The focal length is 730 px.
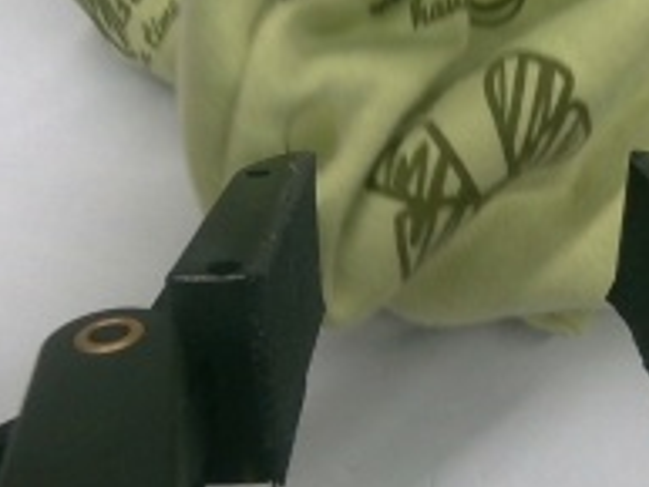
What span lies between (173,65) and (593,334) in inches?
4.59

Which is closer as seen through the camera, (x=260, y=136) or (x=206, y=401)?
(x=206, y=401)

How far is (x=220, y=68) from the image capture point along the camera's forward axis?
0.363 feet

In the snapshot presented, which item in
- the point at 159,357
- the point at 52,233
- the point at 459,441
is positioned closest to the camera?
the point at 159,357

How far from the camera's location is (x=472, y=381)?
0.540 feet

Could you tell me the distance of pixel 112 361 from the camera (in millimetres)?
75

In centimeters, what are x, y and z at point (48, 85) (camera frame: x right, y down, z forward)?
(-6.7, -3.9, 19.5)

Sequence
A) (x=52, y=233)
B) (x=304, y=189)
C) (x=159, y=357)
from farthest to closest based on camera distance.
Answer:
1. (x=52, y=233)
2. (x=304, y=189)
3. (x=159, y=357)

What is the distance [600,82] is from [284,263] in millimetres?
56

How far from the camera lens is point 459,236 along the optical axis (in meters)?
0.126

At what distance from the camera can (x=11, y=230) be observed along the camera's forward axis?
18.1 cm

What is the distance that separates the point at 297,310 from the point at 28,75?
13.5 cm

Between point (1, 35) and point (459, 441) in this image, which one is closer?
point (459, 441)

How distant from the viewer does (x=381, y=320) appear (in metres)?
0.171

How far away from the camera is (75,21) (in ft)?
0.660

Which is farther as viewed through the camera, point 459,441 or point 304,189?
point 459,441

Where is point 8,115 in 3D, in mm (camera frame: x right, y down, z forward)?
(-76, -31, 192)

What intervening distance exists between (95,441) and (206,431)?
0.018 meters

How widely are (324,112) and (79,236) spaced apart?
0.092 meters

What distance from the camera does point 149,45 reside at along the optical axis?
0.176 m

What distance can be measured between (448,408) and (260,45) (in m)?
0.093

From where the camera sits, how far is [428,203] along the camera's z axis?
10.9 centimetres

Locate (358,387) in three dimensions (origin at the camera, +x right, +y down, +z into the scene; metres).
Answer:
(0.008, 0.033, 0.165)
